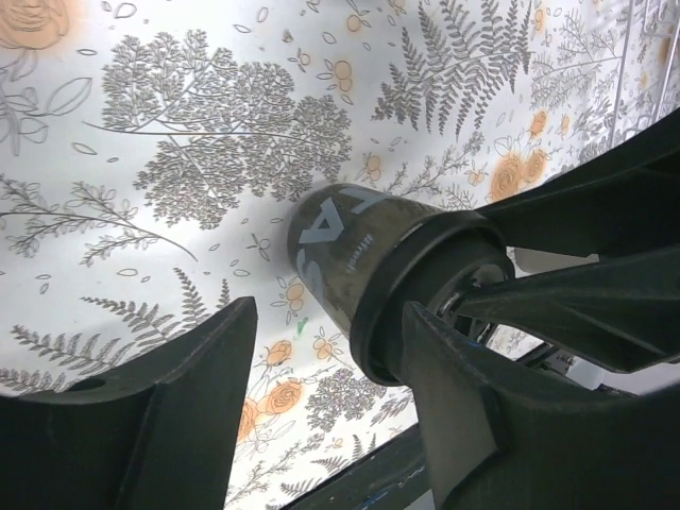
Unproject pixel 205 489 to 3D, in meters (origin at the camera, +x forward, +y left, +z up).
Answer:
(0.092, 0.028, -0.051)

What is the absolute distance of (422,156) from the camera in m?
0.287

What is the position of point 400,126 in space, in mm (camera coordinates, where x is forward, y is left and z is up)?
(266, -44, 84)

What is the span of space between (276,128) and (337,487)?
12.67 inches

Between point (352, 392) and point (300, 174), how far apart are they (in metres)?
0.189

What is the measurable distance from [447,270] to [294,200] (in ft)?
0.361

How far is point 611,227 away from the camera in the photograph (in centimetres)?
18.7

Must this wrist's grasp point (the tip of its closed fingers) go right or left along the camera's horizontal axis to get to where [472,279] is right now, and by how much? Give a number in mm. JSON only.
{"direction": "right", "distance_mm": 59}

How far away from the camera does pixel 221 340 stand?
0.341ft

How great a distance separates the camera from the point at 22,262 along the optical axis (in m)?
0.173

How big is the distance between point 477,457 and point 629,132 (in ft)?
1.726

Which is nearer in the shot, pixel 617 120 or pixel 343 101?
pixel 343 101

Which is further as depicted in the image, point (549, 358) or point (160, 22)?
point (549, 358)

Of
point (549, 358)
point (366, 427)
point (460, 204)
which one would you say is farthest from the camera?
point (549, 358)

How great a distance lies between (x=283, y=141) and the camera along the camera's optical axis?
0.223 metres

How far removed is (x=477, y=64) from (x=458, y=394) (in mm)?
270

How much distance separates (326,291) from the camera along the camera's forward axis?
199 mm

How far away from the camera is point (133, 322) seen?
21.0 centimetres

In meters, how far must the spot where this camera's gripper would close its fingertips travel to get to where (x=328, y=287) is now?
0.048

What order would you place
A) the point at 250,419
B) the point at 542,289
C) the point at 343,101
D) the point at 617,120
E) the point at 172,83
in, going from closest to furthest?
the point at 542,289 < the point at 172,83 < the point at 343,101 < the point at 250,419 < the point at 617,120

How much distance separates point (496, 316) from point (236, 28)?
0.567 feet

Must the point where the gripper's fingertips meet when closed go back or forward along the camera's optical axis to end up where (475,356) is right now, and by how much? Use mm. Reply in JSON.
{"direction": "back", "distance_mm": 57}

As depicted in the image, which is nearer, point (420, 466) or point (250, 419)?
point (250, 419)

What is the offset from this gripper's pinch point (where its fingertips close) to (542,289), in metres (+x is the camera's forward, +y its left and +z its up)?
(0.008, -0.082, 0.006)

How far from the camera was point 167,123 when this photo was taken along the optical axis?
0.612 feet

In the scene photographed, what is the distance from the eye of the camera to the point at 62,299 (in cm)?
18.7

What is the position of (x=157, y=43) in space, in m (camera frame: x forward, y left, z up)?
(0.173, 0.073, 0.090)
